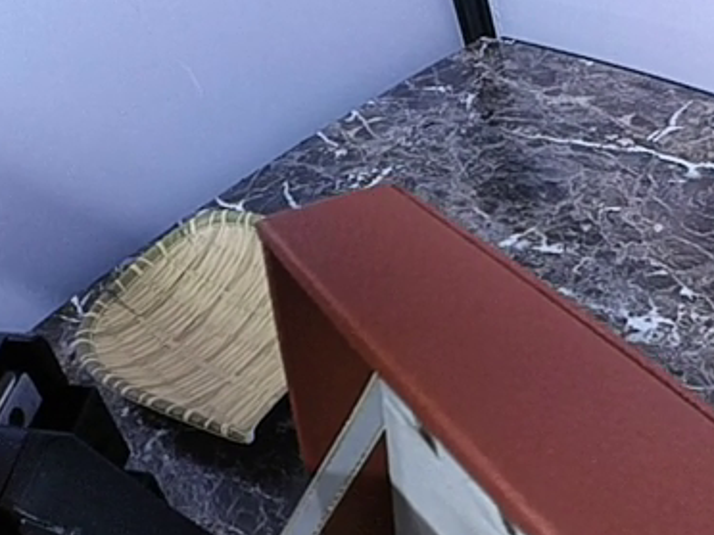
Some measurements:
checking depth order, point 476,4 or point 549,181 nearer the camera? point 549,181
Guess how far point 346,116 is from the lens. ~64.9 cm
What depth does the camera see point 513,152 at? ~50.6 cm
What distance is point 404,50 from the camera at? ~71.7 cm
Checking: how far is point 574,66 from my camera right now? ~58.7 cm
